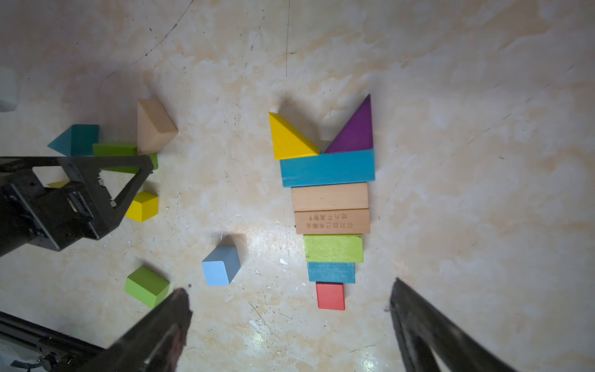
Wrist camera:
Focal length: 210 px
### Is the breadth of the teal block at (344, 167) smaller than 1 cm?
No.

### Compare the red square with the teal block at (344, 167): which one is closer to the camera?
The teal block.

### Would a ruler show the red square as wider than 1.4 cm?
Yes.

